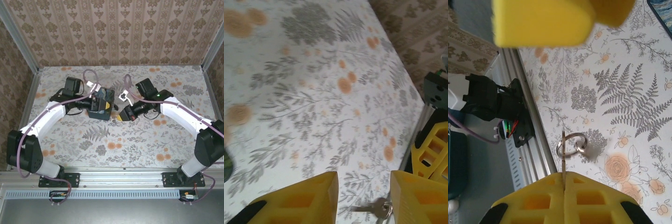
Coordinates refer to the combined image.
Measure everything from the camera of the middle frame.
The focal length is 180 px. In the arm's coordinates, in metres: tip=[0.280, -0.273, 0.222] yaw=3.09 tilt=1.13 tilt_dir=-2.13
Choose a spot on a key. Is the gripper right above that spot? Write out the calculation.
Key: pixel (367, 208)
Where the gripper would land: (246, 193)
Gap right in the picture ≈ 0.223 m
Gap up in the picture ≈ -0.023 m
Picture right, in the arm's axes = (cos(yaw), sin(yaw)) = (cos(3.09), sin(3.09)) = (-0.999, 0.052)
Picture up, in the arm's axes = (-sin(yaw), cos(yaw)) = (-0.052, -0.999)
Move = gap right × picture right + gap up × picture up = 0.223 × (-0.999, 0.052) + (-0.023) × (-0.052, -0.999) = (-0.222, 0.035) m
Target = tip + move = (0.280, -0.273) + (-0.222, 0.035) = (0.058, -0.238) m
Length of the move = √((-0.222)² + 0.035²) = 0.225 m
Lined up (within 0.02 m)? 0.225 ≥ 0.02, so no
